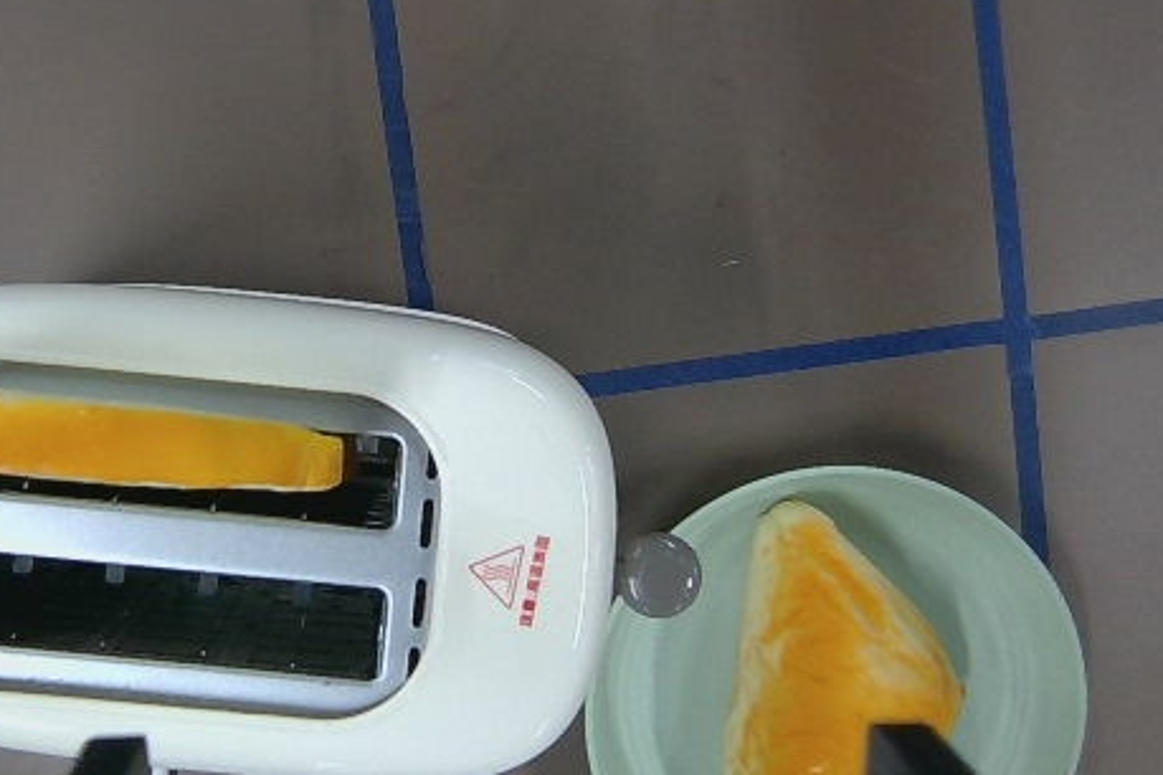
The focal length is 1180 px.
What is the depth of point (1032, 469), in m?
0.480
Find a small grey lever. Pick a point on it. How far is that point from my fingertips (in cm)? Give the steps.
Where the fingertips would meet: pixel (499, 753), depth ≈ 16.0 cm
Small grey lever: pixel (654, 576), depth ≈ 33.6 cm
Ahead = object depth - fingertip depth = 33.6 - 16.0 = 17.6 cm
Right of the fingertips ≈ 5.7 cm
Down from the fingertips ≈ 1.3 cm
Total distance = sqrt(ahead^2 + right^2 + down^2) = sqrt(17.6^2 + 5.7^2 + 1.3^2) = 18.5 cm
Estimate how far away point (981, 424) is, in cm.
47.9
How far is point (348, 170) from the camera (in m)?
0.474
